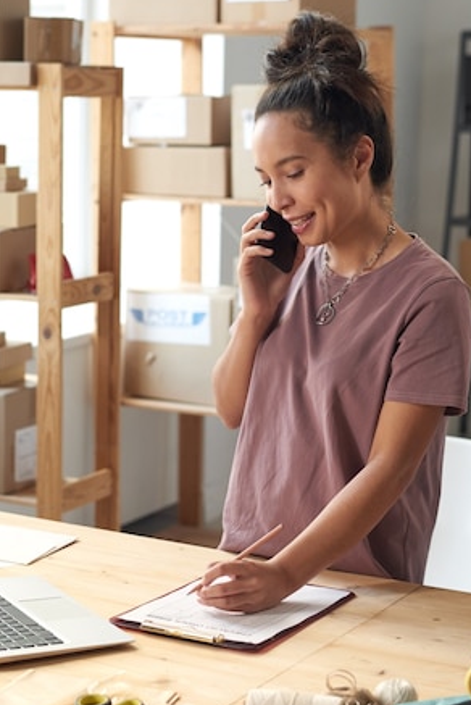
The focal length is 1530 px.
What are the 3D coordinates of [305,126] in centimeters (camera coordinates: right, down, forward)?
(9, -30, 203)

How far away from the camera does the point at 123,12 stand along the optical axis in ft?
14.0

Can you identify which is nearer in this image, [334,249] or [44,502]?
[334,249]

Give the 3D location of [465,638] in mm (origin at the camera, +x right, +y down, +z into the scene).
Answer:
(280, 347, 1877)

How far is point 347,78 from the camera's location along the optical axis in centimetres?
206

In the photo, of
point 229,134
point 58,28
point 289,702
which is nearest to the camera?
point 289,702

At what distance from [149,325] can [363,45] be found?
7.71 feet

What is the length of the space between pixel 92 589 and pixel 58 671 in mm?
297

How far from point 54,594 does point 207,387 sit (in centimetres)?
236

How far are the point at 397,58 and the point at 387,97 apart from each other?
4.06 metres

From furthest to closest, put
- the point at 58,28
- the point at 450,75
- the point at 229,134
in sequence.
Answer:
the point at 450,75 → the point at 229,134 → the point at 58,28

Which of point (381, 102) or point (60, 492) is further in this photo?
point (60, 492)

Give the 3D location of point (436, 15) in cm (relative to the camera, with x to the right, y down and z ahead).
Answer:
(83, -140, 632)

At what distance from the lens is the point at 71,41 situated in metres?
3.67

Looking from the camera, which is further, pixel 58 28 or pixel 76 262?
pixel 76 262

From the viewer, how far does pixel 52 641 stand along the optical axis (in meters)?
1.81

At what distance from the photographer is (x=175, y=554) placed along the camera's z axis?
7.20 ft

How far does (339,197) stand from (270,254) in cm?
19

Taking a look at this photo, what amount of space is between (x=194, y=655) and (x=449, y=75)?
4882 mm

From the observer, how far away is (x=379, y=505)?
2.02 meters

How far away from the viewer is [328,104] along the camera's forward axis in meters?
2.03

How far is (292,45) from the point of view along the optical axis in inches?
82.7

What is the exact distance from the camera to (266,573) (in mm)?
1938
